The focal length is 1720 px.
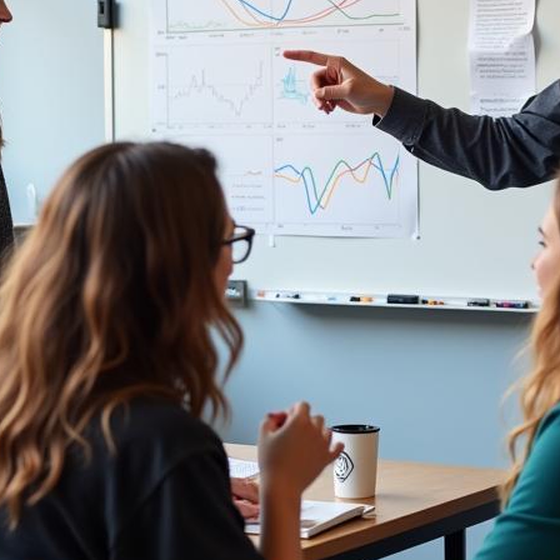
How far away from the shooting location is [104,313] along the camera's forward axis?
1.63 meters

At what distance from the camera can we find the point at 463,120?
3367 millimetres

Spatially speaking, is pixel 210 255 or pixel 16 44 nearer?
pixel 210 255

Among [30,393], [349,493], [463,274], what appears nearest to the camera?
[30,393]

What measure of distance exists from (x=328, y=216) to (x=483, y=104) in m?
0.51

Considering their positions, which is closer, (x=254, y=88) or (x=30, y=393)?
(x=30, y=393)

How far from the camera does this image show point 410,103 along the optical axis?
330 cm

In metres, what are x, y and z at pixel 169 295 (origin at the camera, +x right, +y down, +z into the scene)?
(-0.11, 0.01, 1.65)

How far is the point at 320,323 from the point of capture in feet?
14.5

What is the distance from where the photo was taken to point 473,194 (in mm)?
4178

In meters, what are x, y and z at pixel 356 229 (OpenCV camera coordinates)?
(0.19, -0.13, 4.32)

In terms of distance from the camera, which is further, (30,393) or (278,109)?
(278,109)

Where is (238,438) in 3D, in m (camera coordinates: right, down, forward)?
(-0.11, 0.41, 4.51)

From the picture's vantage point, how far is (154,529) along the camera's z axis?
156 cm

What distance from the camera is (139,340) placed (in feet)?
5.43

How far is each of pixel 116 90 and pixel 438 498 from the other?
7.65ft

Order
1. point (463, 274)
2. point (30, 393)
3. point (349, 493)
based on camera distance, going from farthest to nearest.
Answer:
point (463, 274)
point (349, 493)
point (30, 393)

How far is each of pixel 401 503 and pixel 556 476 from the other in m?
0.79

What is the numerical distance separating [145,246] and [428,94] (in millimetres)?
2644

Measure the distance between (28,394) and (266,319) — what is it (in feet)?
9.36

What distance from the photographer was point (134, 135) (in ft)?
14.8

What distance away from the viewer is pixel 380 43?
4245 millimetres

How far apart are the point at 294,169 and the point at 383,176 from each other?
25 cm
